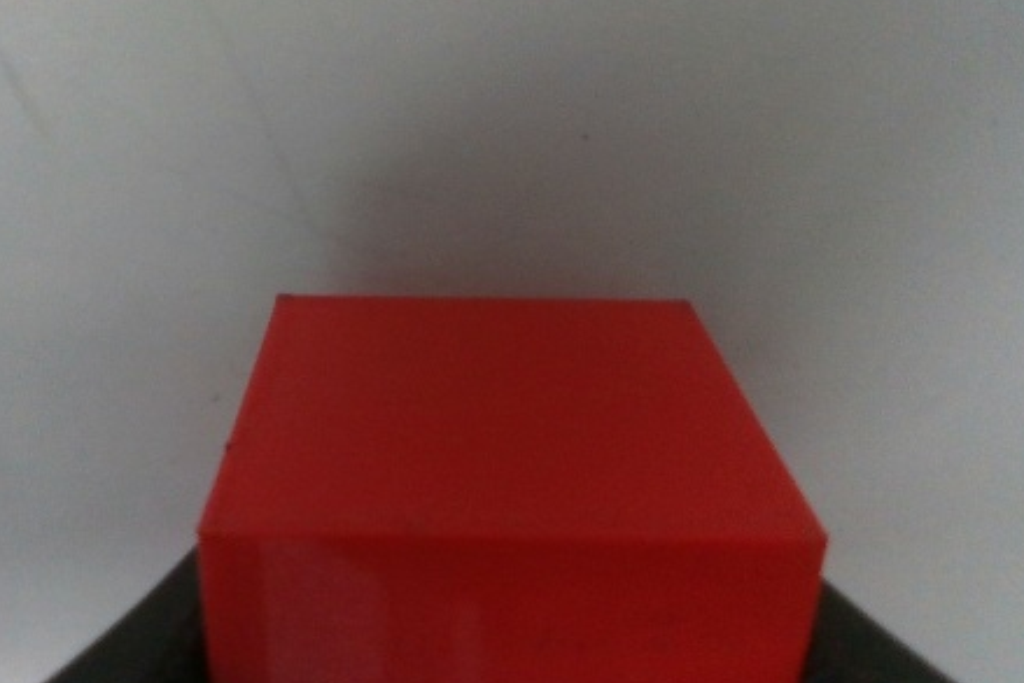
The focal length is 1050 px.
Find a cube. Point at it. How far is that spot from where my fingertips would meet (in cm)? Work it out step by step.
Where the fingertips would meet: at (474, 639), depth ≈ 11.9 cm
Cube: at (507, 539), depth ≈ 8.2 cm
Forward = object depth - fingertip depth = 8.2 - 11.9 = -3.7 cm
Right of the fingertips ≈ 0.0 cm
Down from the fingertips ≈ -1.8 cm
Straight-line distance = √(forward² + right² + down²) = √((-3.7)² + 0.0² + (-1.8)²) = 4.1 cm
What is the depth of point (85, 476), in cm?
13.7
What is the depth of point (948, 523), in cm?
14.0
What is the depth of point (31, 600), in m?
0.143
